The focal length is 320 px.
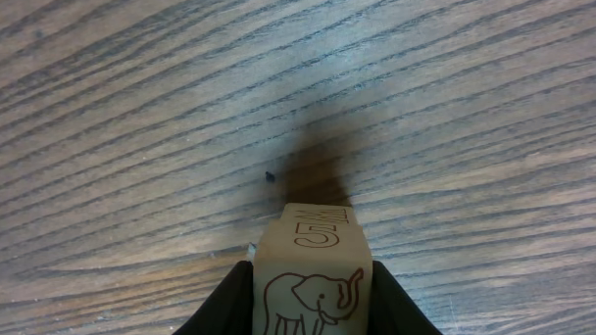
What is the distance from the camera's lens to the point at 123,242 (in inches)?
5.84

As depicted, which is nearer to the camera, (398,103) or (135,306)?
(398,103)

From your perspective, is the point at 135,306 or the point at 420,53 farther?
the point at 135,306

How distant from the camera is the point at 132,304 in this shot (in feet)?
0.502

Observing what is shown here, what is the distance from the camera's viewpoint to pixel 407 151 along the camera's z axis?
0.439ft

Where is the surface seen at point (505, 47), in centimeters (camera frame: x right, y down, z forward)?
(8.3, -4.8, 12.5)

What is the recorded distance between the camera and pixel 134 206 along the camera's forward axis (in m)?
0.145

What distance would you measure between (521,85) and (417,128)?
0.147ft

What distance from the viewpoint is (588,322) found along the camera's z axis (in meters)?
0.140

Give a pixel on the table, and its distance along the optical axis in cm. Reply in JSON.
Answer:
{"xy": [133, 108], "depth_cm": 13.9}

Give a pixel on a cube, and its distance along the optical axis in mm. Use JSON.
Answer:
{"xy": [315, 240], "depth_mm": 96}

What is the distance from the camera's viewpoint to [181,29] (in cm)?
13.2

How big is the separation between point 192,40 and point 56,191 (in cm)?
9.4

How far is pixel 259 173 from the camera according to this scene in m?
0.139

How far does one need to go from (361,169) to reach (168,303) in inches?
4.36

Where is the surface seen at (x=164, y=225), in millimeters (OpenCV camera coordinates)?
(-61, 27, 146)

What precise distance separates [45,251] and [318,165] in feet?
0.448

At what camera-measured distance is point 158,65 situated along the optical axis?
0.135 meters
